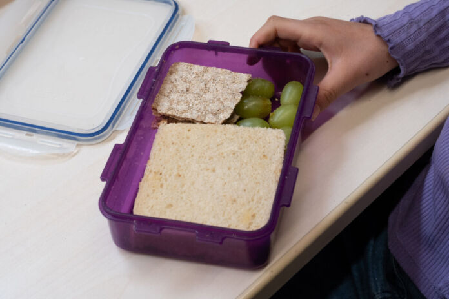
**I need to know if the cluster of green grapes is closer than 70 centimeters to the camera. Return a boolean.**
True

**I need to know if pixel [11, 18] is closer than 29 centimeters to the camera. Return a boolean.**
False

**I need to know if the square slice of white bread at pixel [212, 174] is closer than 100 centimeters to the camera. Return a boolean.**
True

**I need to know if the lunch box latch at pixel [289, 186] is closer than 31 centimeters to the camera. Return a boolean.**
False

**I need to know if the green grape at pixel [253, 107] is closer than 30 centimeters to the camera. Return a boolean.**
False

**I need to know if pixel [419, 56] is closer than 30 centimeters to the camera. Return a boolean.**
False

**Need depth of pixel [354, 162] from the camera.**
52.2 centimeters.

